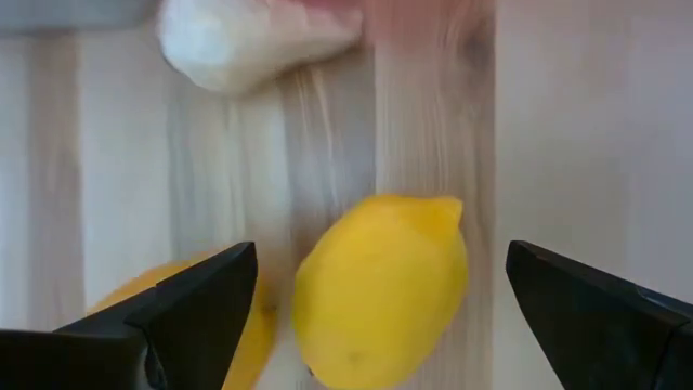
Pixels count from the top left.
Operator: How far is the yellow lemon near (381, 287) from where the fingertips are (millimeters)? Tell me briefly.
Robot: The separation between the fingertips and the yellow lemon near (381, 287) measures 11 millimeters.
